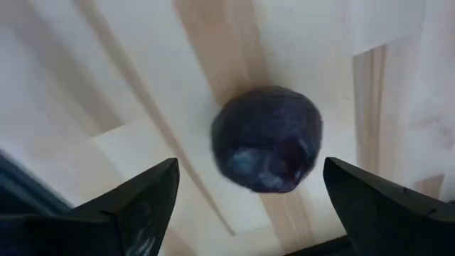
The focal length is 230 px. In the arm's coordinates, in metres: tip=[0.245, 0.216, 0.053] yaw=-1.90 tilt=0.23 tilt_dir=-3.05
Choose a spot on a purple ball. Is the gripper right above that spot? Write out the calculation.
Purple ball: at (266, 139)
Spot straight below the gripper: (250, 164)
Gap right in the image ≈ 0.008 m
Gap up in the image ≈ 0.011 m
Image right, in the arm's axes = (cos(yaw), sin(yaw)) = (cos(-1.90), sin(-1.90)) = (-0.323, -0.946)
Image up, in the arm's axes = (-sin(yaw), cos(yaw)) = (0.946, -0.323)
Move = gap right × image right + gap up × image up = 0.008 × (-0.323, -0.946) + 0.011 × (0.946, -0.323) = (0.008, -0.011) m
New position = tip + move = (0.245, 0.216) + (0.008, -0.011) = (0.253, 0.205) m
Length of the move = √(0.008² + (-0.011)²) = 0.014 m
Lined up (within 0.02 m)? 0.014 < 0.02, so yes
